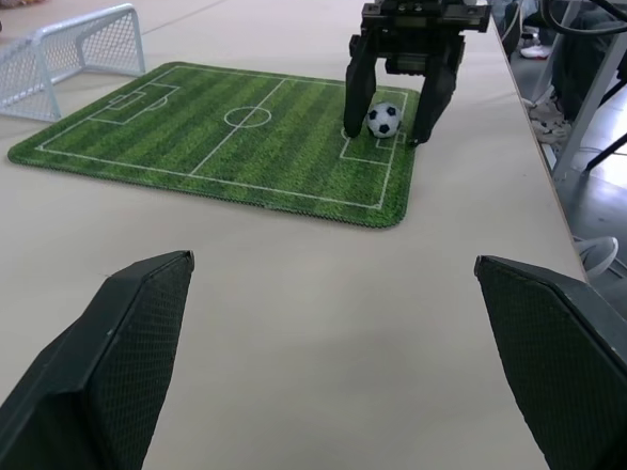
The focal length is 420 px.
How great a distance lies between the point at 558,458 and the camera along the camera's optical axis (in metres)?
0.070

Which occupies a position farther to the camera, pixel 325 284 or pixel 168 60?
pixel 168 60

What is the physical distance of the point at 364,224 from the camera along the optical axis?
0.199 metres

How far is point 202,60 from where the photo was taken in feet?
1.289

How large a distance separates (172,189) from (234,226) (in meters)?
0.046

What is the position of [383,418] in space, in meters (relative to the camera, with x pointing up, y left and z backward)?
(-0.054, -0.021, -0.123)

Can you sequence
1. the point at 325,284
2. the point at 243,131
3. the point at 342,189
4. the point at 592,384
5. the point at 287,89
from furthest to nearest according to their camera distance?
the point at 287,89 → the point at 243,131 → the point at 342,189 → the point at 325,284 → the point at 592,384

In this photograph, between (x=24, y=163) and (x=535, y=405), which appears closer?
(x=535, y=405)

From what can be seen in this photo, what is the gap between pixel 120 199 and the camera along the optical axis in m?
0.212

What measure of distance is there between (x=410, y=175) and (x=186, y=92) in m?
0.189

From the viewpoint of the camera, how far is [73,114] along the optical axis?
279 mm

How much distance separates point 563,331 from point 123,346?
0.071 meters

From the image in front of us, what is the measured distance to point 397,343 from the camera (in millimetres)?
145

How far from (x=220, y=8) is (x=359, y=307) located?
0.573 metres

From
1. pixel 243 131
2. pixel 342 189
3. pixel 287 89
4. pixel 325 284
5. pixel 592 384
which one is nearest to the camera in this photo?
pixel 592 384

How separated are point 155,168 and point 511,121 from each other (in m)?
0.248

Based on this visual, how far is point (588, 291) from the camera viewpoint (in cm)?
7.4

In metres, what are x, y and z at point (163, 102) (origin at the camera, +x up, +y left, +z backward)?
(0.096, 0.108, -0.303)

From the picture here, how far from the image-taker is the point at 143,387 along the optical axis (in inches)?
2.77

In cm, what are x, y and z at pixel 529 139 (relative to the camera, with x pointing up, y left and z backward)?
(6.5, -14.6, -28.6)

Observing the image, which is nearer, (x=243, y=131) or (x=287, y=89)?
(x=243, y=131)

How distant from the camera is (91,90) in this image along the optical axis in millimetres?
321

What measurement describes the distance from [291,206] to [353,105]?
9.4 cm
